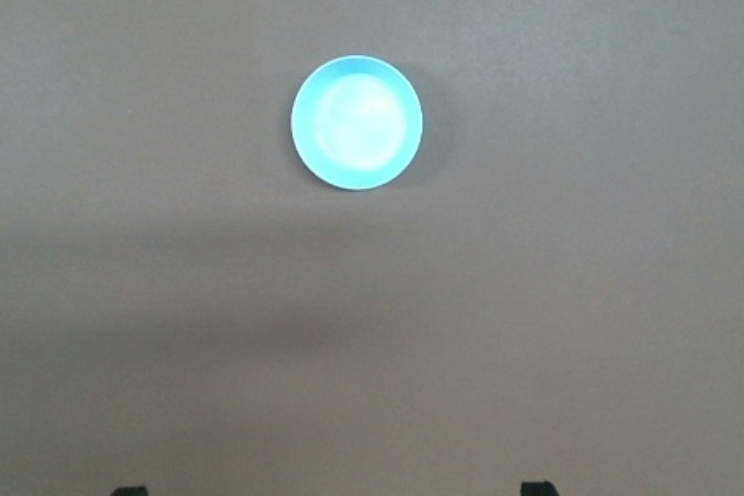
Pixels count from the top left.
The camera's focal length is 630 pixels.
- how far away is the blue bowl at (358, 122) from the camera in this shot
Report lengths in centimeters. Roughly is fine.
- around 61 cm
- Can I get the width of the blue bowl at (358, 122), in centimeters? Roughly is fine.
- around 12 cm
